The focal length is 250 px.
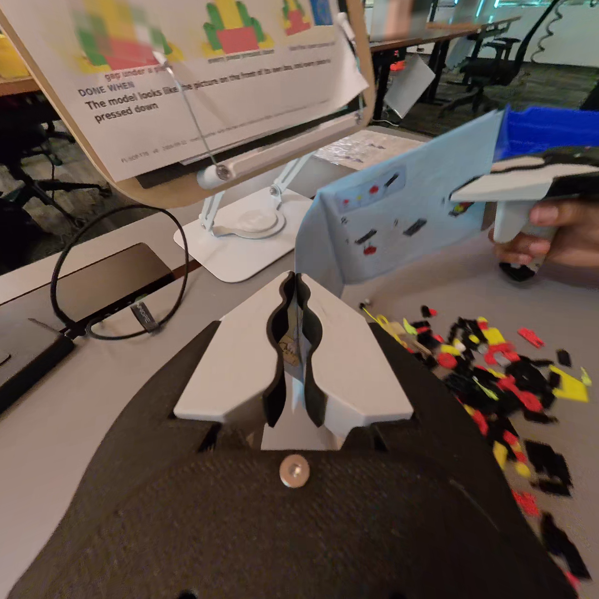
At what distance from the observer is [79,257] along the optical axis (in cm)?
36.2

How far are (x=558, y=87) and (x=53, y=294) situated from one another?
5874 millimetres

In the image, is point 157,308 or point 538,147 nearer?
point 157,308

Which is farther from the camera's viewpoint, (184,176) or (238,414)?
(184,176)

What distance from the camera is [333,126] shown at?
270 mm

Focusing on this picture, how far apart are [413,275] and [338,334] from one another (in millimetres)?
273

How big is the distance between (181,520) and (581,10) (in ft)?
23.615

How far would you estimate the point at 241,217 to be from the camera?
1.293 feet

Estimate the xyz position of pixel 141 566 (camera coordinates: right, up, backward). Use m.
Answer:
(-0.025, -0.041, -0.039)

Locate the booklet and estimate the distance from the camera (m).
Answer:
[405,223], 0.212 m

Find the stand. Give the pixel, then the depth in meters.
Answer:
(246,246), 0.365 meters

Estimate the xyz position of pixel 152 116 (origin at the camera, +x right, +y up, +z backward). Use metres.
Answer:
(-0.104, 0.130, -0.178)

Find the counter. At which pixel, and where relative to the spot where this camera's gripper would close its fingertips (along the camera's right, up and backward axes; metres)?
(454, 285), offset (0.192, 0.003, -0.159)

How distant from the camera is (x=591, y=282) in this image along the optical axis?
308 mm

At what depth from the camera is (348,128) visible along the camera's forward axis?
0.935 feet

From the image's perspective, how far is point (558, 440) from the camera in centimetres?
20.1

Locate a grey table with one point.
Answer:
(107, 418)

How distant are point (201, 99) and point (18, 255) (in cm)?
198.2

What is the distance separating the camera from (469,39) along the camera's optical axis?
3215 millimetres

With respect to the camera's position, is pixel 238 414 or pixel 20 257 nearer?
pixel 238 414

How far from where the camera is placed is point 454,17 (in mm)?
4761
